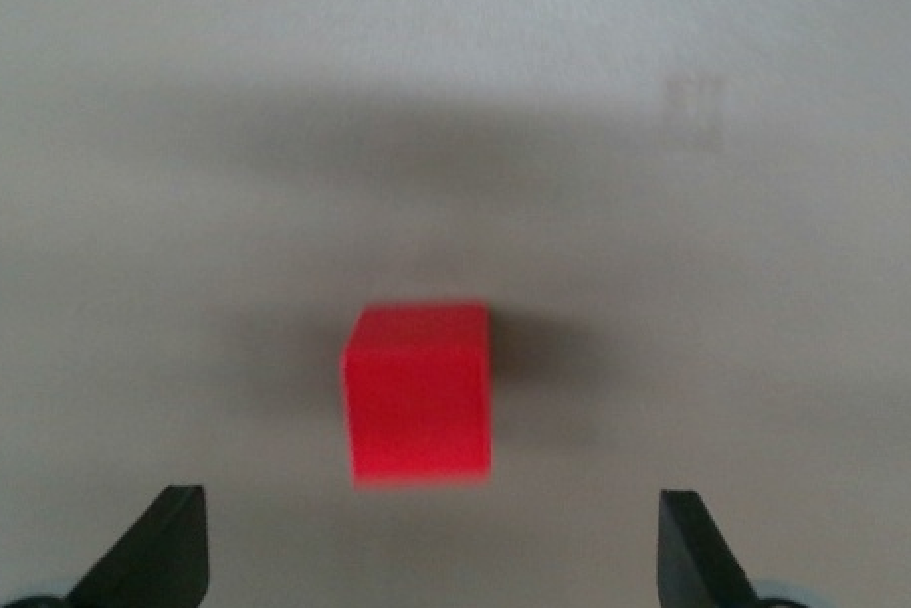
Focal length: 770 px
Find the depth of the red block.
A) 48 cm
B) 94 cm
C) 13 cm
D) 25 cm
D
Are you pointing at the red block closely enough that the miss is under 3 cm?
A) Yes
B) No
A
